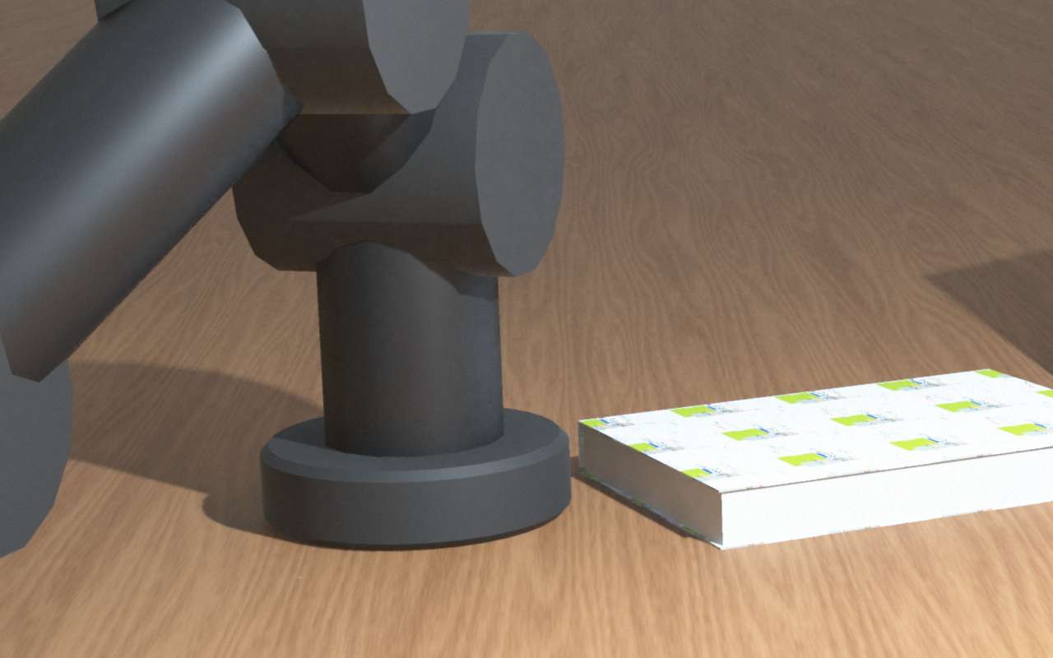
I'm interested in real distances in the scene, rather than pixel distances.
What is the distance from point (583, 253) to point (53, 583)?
848mm

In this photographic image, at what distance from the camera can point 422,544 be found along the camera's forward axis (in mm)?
1106

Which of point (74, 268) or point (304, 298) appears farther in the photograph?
point (304, 298)

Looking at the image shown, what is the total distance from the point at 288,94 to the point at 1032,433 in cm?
38.2

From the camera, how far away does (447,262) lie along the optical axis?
1.11 m

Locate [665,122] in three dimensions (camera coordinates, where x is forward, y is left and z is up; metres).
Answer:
(2.702, -0.145, 0.214)

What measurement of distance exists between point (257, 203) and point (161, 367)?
426mm

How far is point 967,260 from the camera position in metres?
1.79

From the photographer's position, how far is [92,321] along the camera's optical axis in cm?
98.9

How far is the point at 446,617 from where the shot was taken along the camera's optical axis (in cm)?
101.3

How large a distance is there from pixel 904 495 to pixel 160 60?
37.5cm

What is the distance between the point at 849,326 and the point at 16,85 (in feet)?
6.89

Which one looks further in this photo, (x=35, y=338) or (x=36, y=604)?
(x=36, y=604)

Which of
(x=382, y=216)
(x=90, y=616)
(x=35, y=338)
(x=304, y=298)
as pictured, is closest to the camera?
(x=35, y=338)

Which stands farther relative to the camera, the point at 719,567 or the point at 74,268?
the point at 719,567

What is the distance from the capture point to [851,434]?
1177mm

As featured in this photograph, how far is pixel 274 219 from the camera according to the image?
3.672 feet

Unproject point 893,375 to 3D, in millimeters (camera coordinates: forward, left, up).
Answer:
(1424, -201, -25)

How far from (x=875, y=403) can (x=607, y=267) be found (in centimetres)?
59.2

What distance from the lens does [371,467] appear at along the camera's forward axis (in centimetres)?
111.2

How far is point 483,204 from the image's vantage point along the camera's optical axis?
1.08 meters

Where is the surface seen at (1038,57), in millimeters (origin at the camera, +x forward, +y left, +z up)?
(3268, -643, 340)

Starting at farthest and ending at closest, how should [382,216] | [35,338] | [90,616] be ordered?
1. [382,216]
2. [90,616]
3. [35,338]
